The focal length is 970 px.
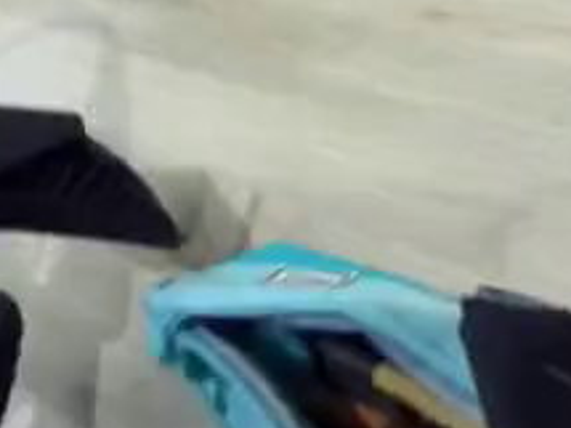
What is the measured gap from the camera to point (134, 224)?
38.3cm

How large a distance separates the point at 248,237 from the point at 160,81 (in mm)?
108

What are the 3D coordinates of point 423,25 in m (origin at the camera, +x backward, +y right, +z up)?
(-0.428, 0.059, 0.082)

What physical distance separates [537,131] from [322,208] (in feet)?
0.313

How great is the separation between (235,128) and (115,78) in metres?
0.089

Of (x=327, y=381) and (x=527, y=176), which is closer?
(x=327, y=381)

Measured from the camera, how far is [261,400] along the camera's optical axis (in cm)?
32.3

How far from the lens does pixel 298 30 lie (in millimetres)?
462

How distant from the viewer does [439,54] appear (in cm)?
41.9

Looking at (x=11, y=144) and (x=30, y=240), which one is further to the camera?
(x=30, y=240)

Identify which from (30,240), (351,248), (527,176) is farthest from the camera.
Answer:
(30,240)

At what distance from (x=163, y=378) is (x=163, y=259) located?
5.7 cm

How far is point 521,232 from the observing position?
37.6cm

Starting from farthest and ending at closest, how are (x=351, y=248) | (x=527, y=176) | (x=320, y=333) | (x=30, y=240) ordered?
1. (x=30, y=240)
2. (x=351, y=248)
3. (x=527, y=176)
4. (x=320, y=333)

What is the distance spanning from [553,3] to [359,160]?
10.0 cm

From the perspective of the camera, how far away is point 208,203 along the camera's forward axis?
1.498ft

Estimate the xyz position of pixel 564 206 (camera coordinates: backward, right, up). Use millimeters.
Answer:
(-372, 105, 3)

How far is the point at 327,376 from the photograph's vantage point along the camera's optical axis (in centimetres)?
34.6

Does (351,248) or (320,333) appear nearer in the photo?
(320,333)

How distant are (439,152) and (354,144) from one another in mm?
40

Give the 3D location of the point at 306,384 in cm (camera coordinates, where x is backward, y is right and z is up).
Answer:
(-34.8, 0.7, -6.1)

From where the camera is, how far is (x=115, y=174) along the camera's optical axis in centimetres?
38.5

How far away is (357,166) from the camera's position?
0.423 meters
